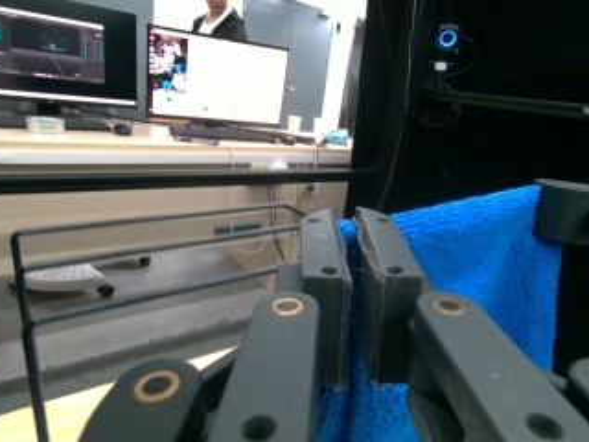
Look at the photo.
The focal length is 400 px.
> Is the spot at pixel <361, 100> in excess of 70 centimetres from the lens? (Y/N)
Y
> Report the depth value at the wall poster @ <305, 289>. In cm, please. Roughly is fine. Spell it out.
wall poster not found
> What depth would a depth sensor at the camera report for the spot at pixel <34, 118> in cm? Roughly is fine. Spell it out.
one hundred twenty-four centimetres
